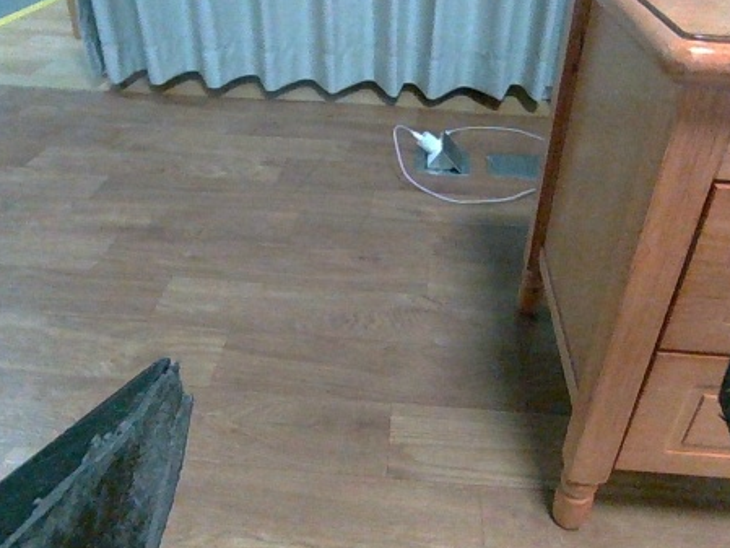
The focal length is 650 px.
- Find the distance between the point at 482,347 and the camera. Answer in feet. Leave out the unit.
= 3.1
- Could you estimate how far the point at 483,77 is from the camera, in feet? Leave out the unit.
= 5.4
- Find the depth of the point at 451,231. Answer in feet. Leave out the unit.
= 3.9
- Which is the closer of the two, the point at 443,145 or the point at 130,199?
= point at 130,199
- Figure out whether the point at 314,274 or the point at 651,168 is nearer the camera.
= point at 651,168
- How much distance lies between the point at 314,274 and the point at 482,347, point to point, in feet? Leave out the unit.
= 1.0
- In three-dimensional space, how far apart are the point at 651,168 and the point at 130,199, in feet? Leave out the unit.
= 3.4
